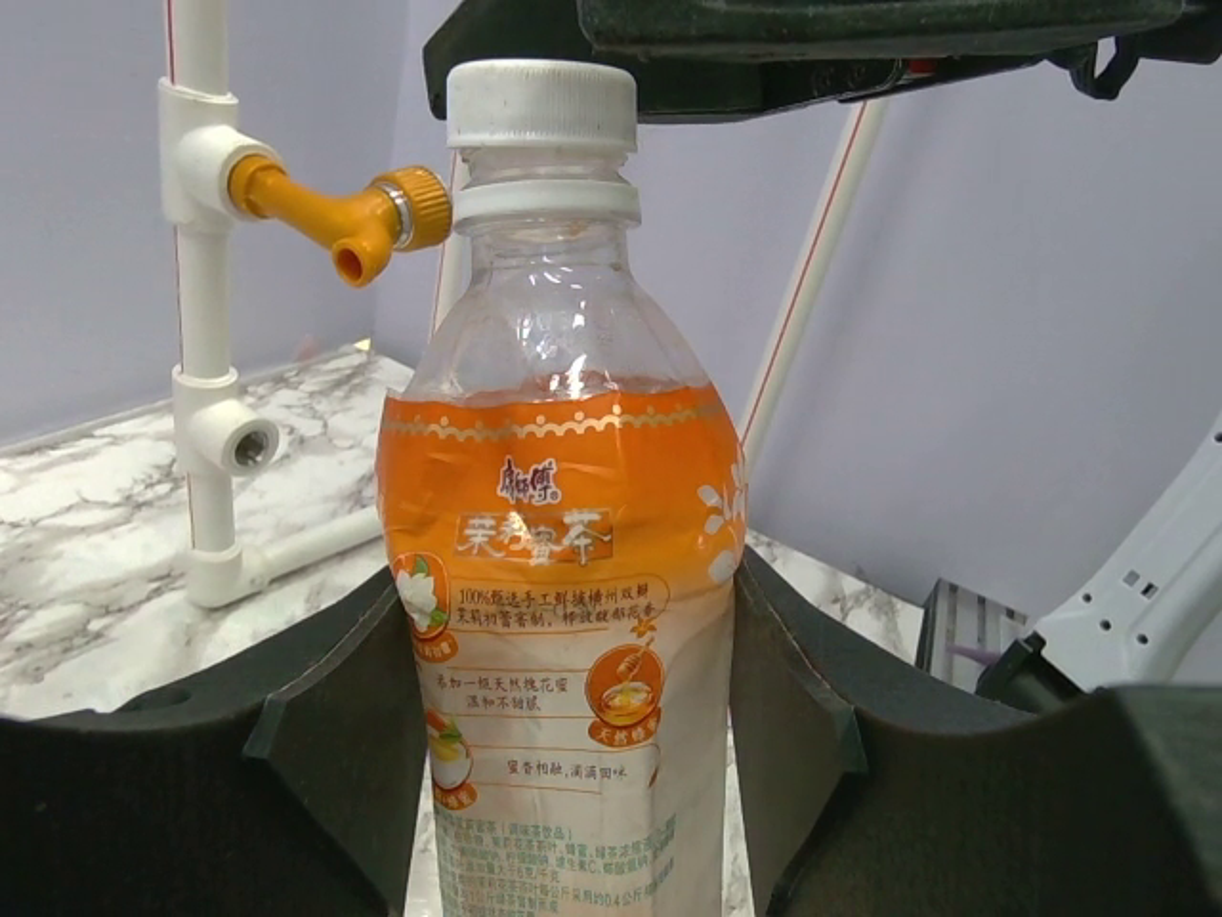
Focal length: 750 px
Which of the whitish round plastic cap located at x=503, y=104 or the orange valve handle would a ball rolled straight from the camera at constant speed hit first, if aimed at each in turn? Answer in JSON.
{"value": "the whitish round plastic cap"}

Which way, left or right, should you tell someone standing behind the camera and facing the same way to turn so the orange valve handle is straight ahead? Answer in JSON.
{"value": "left"}

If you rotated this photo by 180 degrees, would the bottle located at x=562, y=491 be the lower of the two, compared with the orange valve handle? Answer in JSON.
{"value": "no"}

